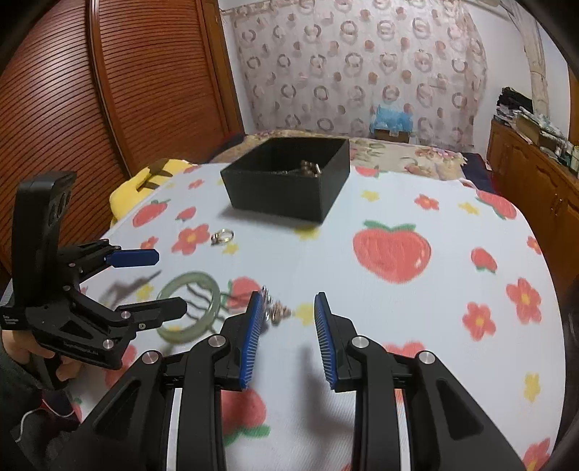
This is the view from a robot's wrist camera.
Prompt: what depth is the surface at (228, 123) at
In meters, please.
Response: around 1.268m

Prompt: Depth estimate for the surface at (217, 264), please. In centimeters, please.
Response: around 22.0cm

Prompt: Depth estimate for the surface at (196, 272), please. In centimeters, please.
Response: around 21.6cm

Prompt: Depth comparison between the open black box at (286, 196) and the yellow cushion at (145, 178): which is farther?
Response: the yellow cushion

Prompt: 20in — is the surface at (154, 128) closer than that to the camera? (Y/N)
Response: N

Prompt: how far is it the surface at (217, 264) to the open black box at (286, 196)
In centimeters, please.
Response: around 10.2cm

